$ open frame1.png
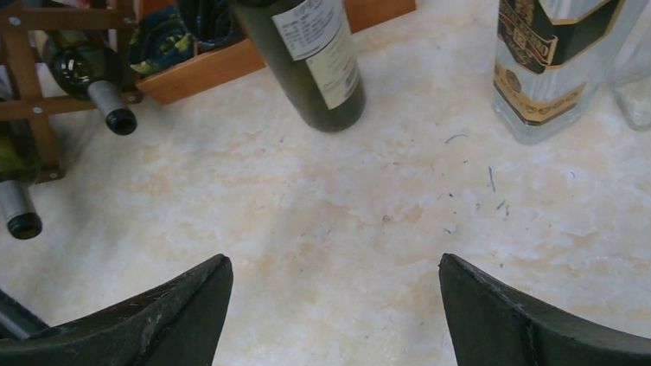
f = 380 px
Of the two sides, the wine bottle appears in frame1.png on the left.
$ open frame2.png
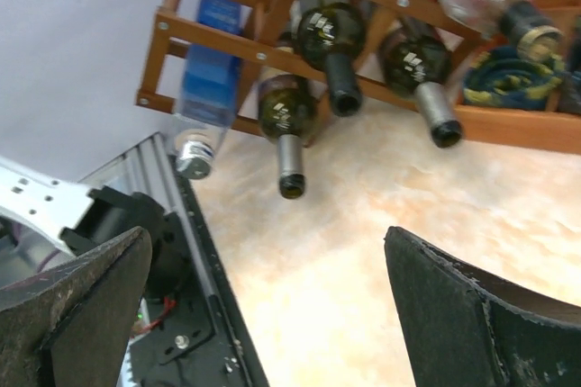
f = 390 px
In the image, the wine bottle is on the right.
